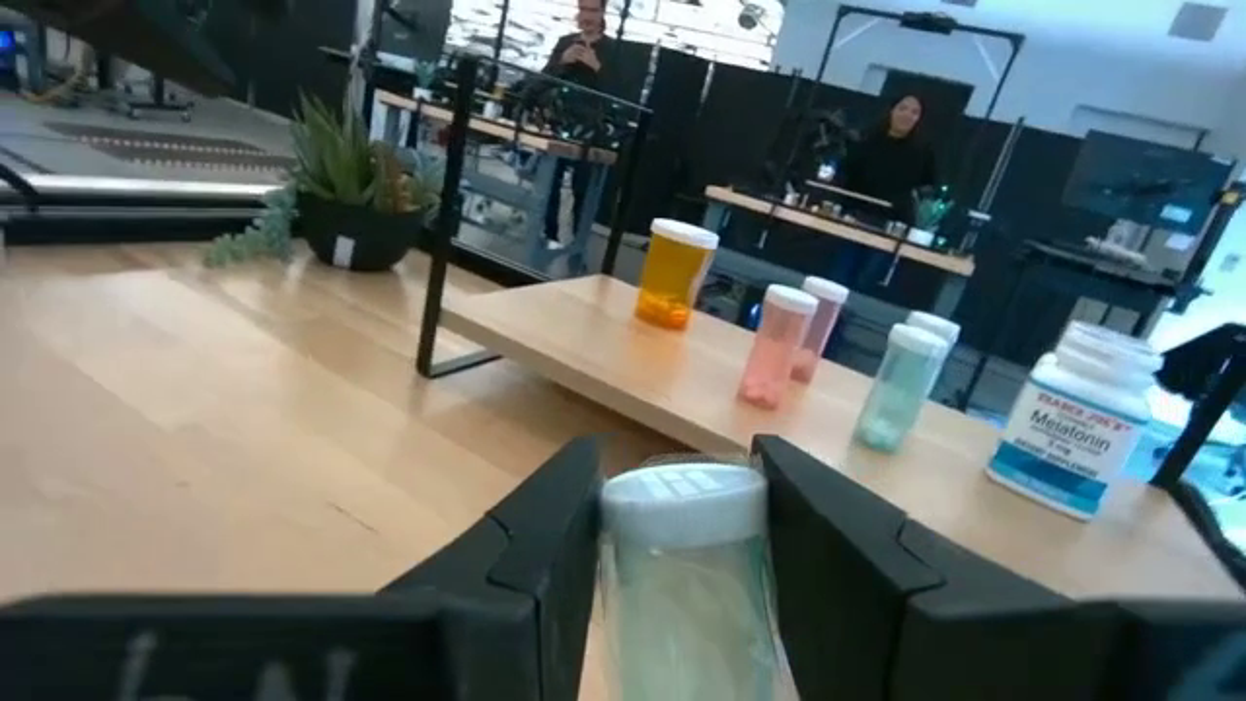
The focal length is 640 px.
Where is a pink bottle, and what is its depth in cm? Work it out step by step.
Pixel: (781, 345)
Endpoints: (760, 405), (794, 289)
Span in pixels = √((794 - 760)² + (405 - 289)²) = 121 px
True span ≈ 6.4 cm
Depth = focal length × true span / span in pixels = 640 × 6.4 / 121 = 33.9 cm
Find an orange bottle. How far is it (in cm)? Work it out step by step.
Pixel: (674, 271)
Endpoints: (645, 265), (700, 283)
Span in pixels = √((700 - 645)² + (283 - 265)²) = 58 px
True span ≈ 3.9 cm
Depth = focal length × true span / span in pixels = 640 × 3.9 / 58 = 43.0 cm
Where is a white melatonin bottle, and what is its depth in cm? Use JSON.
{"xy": [1071, 421], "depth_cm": 30.2}
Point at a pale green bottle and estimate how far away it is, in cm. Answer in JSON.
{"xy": [680, 565], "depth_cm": 9.3}
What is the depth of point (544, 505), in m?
0.07
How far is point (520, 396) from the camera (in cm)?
37.3
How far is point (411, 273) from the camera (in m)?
0.55
